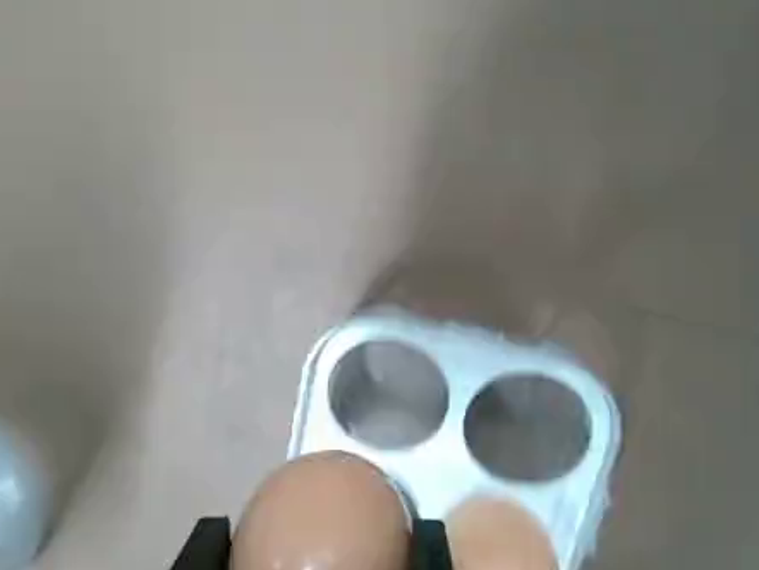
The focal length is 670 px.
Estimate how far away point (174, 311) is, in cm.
26.0
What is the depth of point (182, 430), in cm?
27.1
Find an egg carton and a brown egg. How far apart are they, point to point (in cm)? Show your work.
Egg carton: pixel (461, 411), depth ≈ 22.1 cm
Brown egg: pixel (318, 558), depth ≈ 14.1 cm
Gap in the image plane ≈ 4.8 cm
Depth gap = 22.1 - 14.1 = 8.0 cm
Straight-line distance = √(gap in the image plane² + depth gap²) = √(4.8² + 8.0²) = 9.3 cm
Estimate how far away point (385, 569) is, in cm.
14.6
